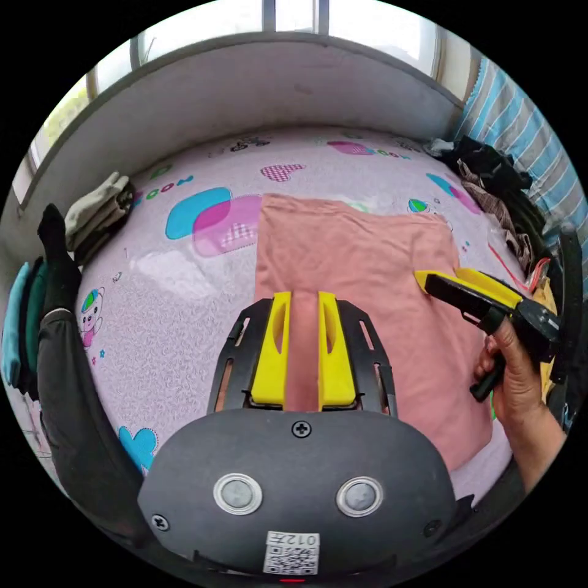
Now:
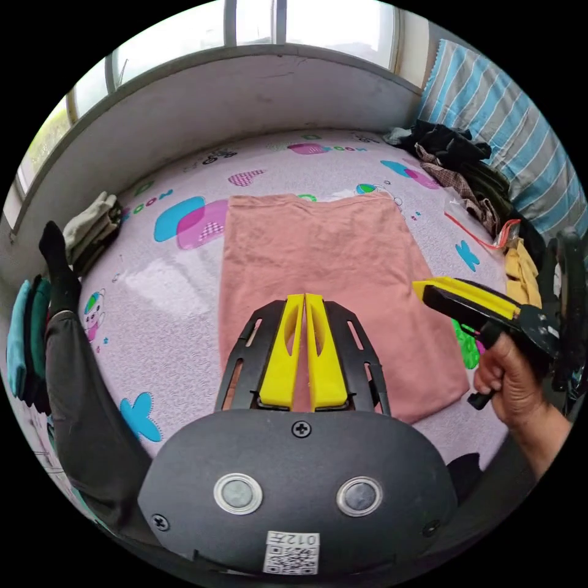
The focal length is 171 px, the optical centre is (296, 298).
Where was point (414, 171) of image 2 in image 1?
[458, 190]
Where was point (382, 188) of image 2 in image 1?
[433, 207]
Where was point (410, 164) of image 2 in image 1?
[453, 181]
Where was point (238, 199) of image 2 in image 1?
[274, 199]
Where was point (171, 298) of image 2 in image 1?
[181, 318]
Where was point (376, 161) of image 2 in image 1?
[421, 173]
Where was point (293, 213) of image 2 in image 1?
[341, 226]
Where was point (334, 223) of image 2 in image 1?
[388, 247]
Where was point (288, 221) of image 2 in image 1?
[335, 236]
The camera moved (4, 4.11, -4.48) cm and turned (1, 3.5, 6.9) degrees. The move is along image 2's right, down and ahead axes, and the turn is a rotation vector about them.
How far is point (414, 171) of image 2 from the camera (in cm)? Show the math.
Match in image 1: (458, 190)
Lens distortion: too large to triangulate
Depth ~ 40.7 cm
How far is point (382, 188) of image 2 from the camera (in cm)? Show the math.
Match in image 1: (433, 207)
Lens distortion: too large to triangulate
Depth ~ 32.1 cm
